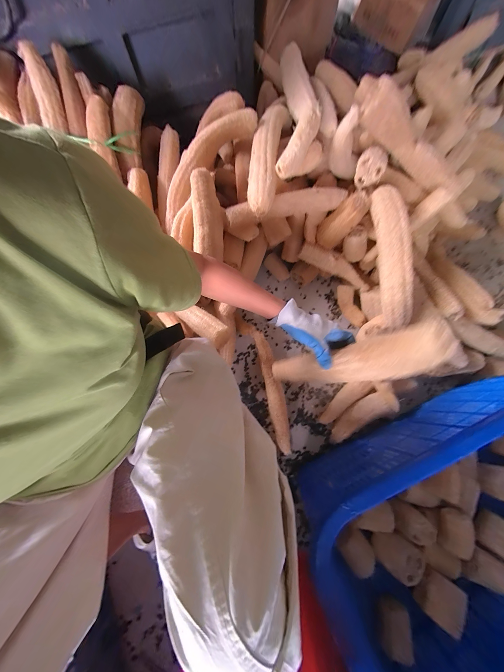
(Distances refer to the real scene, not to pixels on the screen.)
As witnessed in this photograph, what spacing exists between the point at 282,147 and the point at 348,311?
591 millimetres

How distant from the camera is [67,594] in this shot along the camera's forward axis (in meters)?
0.307

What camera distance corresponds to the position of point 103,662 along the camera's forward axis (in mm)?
538

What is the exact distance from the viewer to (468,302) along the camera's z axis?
2.140 ft

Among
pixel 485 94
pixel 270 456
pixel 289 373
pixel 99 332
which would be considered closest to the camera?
pixel 99 332

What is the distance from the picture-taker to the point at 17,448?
0.592 feet

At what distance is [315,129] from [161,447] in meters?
0.891

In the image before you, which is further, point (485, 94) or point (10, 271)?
point (485, 94)

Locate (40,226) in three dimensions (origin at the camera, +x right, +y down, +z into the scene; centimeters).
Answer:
(-12.6, -6.5, 12.7)

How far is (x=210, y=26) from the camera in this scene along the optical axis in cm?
79.4

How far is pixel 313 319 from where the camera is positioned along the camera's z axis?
0.419 metres

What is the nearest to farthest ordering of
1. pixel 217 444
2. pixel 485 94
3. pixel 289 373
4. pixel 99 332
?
pixel 99 332
pixel 217 444
pixel 289 373
pixel 485 94

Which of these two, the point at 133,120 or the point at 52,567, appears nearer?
the point at 52,567

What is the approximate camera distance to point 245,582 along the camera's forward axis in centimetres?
20.9

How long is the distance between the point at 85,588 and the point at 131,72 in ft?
4.753

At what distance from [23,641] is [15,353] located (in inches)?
15.56

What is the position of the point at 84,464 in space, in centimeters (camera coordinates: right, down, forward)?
(-22.2, 17.1, 28.3)

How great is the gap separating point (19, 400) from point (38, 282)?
0.325ft

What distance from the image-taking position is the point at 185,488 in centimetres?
25.1

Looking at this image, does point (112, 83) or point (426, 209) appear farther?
point (112, 83)

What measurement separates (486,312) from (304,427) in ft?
2.128

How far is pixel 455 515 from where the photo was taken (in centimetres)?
57.4

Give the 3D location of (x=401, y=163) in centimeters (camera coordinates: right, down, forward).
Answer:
(45.5, -52.5, 64.8)
